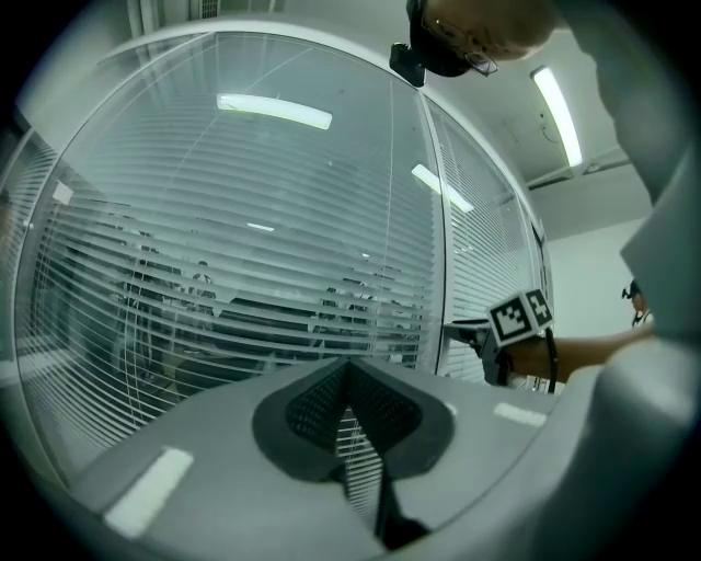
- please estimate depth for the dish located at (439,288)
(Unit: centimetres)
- dish not found
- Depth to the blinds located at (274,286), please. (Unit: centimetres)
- 23.8 centimeters
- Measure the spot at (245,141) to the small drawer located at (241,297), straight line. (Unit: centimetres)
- no small drawer visible
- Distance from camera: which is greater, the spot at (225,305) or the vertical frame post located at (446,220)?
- the vertical frame post located at (446,220)
